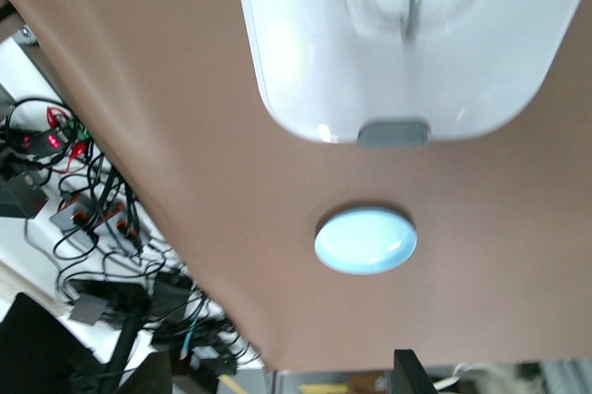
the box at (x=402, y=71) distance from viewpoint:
30.6cm
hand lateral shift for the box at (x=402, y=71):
9.0cm right
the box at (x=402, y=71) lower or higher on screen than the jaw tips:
higher
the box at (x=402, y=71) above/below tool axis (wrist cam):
16.2cm up
